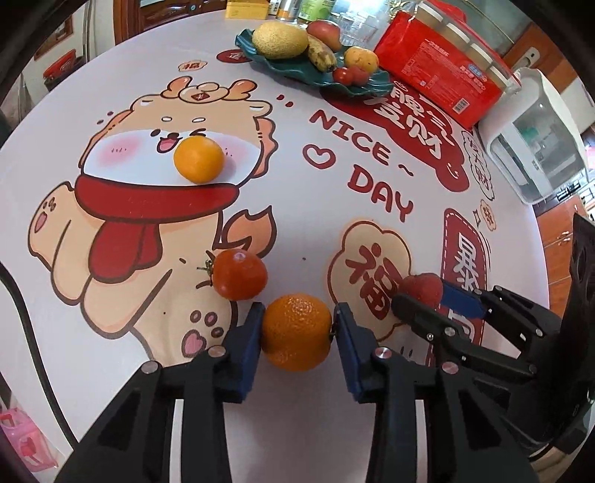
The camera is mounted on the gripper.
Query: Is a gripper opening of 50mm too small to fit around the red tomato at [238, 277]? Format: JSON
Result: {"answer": false}
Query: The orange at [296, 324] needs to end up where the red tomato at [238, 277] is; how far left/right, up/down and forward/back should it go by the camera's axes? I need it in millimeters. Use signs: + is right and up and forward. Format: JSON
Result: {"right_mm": -29, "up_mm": 18, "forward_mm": 19}
